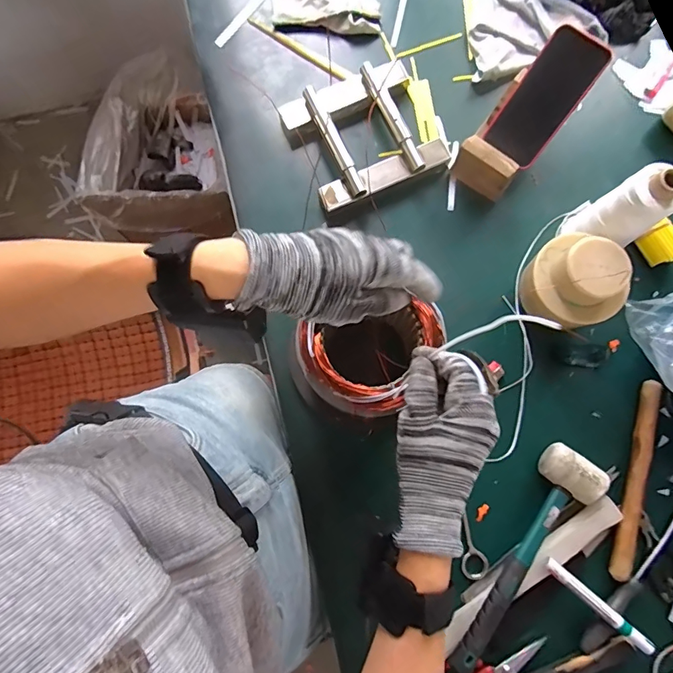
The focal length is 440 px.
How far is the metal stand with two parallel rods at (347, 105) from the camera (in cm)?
64.8
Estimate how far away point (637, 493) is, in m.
0.552
